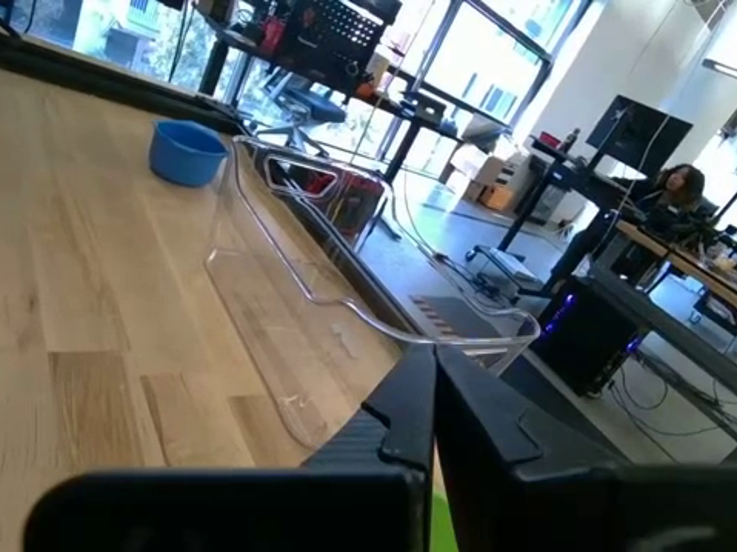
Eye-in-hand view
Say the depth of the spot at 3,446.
approximately 0.2 metres
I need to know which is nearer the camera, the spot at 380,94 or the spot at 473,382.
the spot at 473,382
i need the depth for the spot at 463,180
approximately 4.5 metres
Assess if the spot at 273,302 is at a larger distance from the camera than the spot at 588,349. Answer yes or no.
no
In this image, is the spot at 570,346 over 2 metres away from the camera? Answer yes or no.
yes
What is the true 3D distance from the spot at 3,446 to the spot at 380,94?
approximately 2.6 metres
